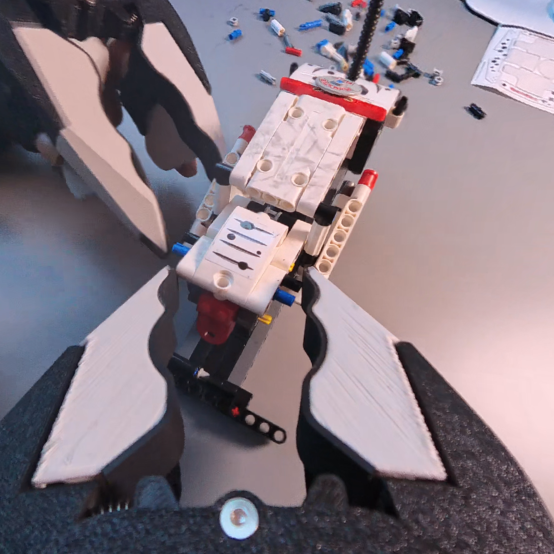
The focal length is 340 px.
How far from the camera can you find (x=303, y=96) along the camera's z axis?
16.6 cm

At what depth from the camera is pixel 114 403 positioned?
0.226ft

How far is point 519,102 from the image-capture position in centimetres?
33.5

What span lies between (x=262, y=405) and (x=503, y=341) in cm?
15.1

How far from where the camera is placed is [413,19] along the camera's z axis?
373mm

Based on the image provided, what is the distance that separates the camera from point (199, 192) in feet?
0.795

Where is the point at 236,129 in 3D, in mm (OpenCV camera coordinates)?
(-35, -116, 278)

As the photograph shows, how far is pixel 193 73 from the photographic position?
7.30 inches

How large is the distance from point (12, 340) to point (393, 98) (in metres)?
0.239

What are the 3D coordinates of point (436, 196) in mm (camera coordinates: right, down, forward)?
(115, -56, 267)

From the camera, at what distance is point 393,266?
0.232 meters

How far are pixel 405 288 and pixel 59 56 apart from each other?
216mm

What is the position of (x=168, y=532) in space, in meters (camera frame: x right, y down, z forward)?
(-0.016, 0.038, 0.045)

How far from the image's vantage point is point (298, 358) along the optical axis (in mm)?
192

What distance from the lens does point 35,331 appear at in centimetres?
17.8
